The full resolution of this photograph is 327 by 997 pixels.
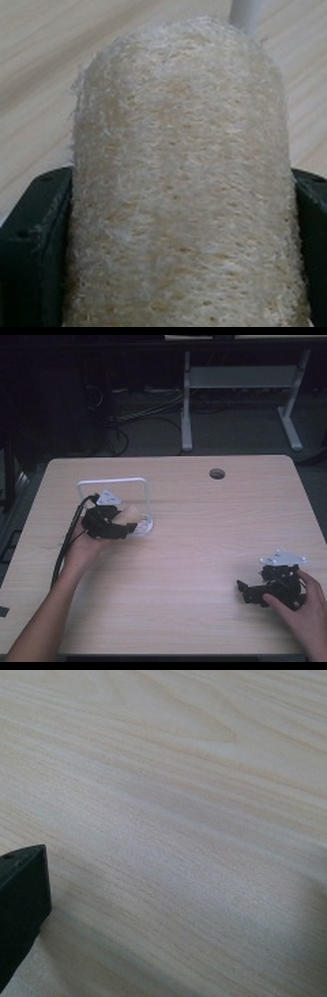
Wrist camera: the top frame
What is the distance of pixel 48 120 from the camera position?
0.598 ft

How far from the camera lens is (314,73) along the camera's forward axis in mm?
201

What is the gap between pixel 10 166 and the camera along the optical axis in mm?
170

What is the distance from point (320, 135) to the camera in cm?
18.3

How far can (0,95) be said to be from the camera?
0.618 ft

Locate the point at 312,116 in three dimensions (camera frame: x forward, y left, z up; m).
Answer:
(0.188, -0.066, 0.021)

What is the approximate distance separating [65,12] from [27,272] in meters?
0.184

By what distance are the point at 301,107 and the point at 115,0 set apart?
0.113 metres

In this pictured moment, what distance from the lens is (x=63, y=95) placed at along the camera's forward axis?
19.0 centimetres

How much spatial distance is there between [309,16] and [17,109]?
0.155 m

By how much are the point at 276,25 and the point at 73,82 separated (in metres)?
0.108

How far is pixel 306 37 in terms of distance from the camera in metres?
0.213

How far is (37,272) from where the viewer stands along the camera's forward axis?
0.064 meters

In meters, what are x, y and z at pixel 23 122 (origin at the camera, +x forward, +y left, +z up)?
(0.181, 0.063, 0.018)

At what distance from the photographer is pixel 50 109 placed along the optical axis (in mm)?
186

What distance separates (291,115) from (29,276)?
0.497 ft

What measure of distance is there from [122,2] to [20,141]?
0.098m

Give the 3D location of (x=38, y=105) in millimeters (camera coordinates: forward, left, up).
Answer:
(186, 57, 26)
